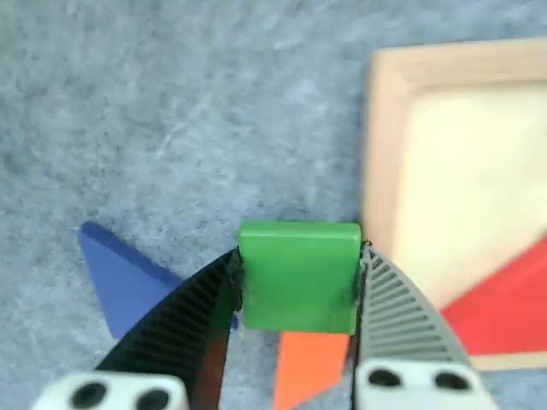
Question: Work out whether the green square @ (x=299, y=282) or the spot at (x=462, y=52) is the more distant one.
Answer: the green square @ (x=299, y=282)

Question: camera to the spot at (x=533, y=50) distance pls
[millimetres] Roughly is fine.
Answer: 98 millimeters

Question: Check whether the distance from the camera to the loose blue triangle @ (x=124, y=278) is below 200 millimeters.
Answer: yes

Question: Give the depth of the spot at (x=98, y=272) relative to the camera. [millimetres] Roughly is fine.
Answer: 127 millimeters

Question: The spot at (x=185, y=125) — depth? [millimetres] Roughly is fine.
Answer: 116 millimeters

